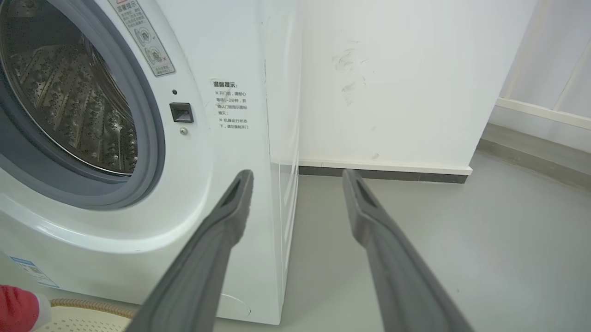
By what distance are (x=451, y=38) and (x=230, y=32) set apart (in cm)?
78.2

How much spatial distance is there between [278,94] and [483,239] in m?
0.81

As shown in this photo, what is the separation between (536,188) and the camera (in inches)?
35.68

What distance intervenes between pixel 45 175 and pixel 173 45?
0.35 m

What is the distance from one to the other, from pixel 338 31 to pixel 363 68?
14.1 centimetres

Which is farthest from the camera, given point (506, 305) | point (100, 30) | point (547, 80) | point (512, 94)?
point (512, 94)

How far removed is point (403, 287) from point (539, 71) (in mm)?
1651

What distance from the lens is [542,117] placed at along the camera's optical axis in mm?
1108

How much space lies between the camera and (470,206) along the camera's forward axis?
2.697 ft

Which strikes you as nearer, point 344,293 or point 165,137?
point 165,137

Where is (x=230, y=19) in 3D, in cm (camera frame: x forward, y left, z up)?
(18.5, 5.2, 11.9)

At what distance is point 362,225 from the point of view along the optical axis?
0.09 meters

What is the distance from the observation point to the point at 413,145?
0.88 m

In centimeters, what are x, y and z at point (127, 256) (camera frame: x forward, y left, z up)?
(38.9, 29.0, -16.1)

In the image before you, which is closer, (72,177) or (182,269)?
(182,269)

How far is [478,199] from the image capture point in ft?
2.81

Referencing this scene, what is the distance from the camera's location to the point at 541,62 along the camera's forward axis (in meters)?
1.06

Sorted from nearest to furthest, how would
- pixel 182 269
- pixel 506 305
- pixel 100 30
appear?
pixel 182 269 < pixel 100 30 < pixel 506 305

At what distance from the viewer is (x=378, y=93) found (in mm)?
794

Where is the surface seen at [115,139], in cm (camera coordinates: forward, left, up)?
(60.7, 48.5, 6.5)

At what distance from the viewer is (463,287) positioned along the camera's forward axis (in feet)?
1.87

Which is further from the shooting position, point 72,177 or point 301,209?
point 301,209

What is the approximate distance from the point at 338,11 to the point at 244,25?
0.63 m
